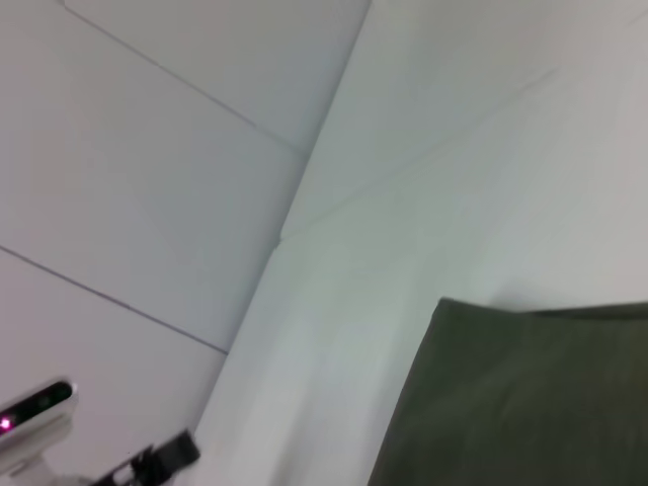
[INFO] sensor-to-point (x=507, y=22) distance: 646 mm
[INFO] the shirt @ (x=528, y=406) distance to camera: 310 mm
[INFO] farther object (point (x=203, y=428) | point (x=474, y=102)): Point (x=203, y=428)
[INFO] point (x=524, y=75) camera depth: 561 mm
